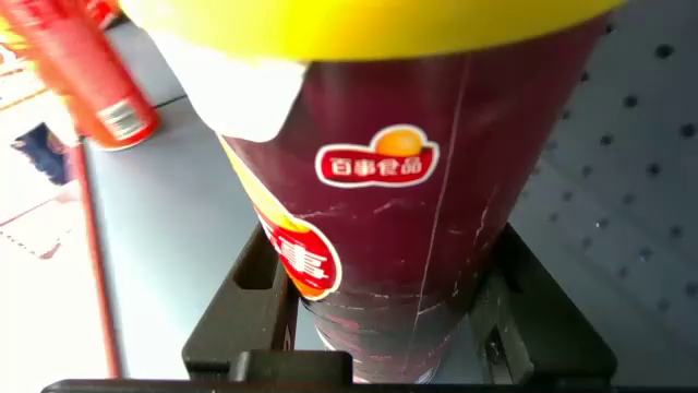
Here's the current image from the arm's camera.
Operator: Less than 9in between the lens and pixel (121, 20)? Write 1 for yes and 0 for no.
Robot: 0
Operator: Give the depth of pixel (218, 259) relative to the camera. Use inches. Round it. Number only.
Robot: 10
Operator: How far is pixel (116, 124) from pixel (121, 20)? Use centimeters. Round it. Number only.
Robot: 30
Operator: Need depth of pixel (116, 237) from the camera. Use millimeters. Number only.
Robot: 279
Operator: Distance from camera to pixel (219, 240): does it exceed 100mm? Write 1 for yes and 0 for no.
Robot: 1
